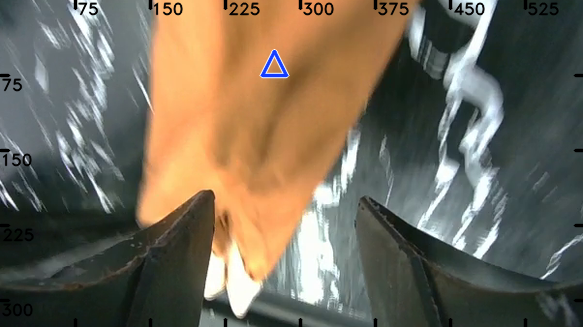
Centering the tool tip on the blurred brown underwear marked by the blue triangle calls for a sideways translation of 0.003 metres left.
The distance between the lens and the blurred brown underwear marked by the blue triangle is 0.148 metres.
